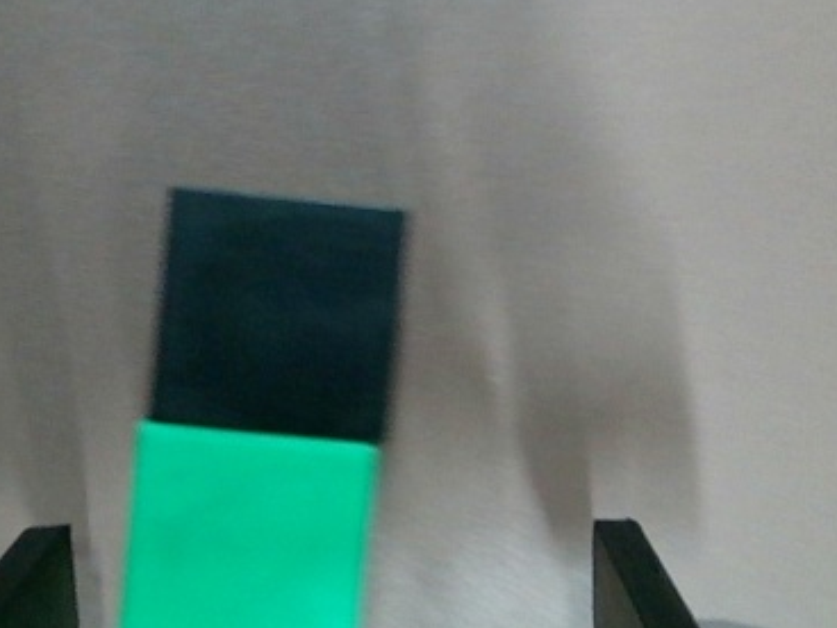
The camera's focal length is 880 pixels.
1. In the wrist camera image, what side-to-side and up-down translation aligns the tool tip with the green cube in mm? Format: JSON Count right and down as positive.
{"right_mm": -9, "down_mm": -20}
2. At what distance from the camera does the green cube appear in mm? Format: JSON
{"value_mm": 126}
